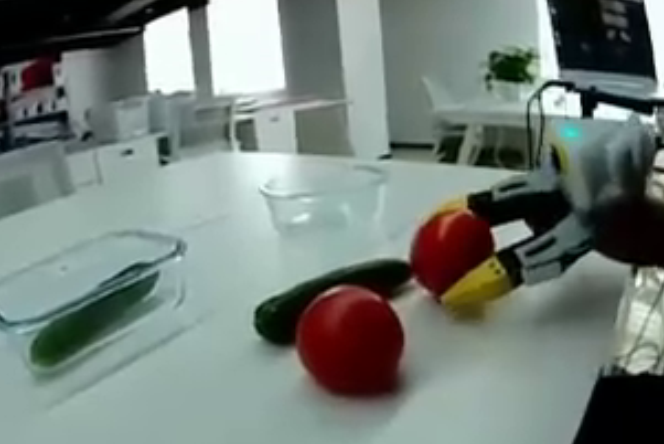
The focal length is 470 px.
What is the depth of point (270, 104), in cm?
339.6
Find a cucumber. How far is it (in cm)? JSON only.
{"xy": [98, 319], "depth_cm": 33.7}
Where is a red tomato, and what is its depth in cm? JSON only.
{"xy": [347, 330], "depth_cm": 28.4}
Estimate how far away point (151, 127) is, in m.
2.648
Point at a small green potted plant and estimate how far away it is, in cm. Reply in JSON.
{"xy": [510, 76], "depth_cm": 269.9}
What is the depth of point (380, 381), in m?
0.292
